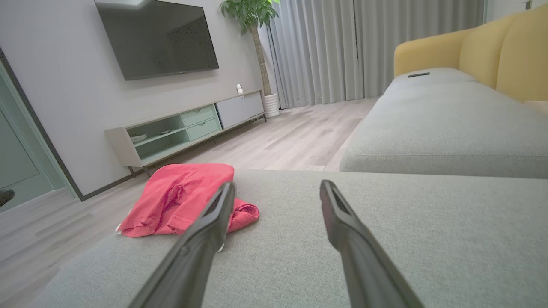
If you stretched a string from point [84, 109] straight to point [335, 85], how long would it be (m)? Reply in plain English.
Around 3.41 meters, point to point.

Using depth, how far is point [438, 39] from point [385, 139] (m)? Reply in plain English.
I get 2.39 meters.

What's the 3D distance point [281, 91] to point [349, 106] (m)? Reply in plain English.
approx 1.59 meters

Estimate the distance from the camera to point [438, 39]. Measure in m. Reply in plain English.
Roughly 2.10 meters.

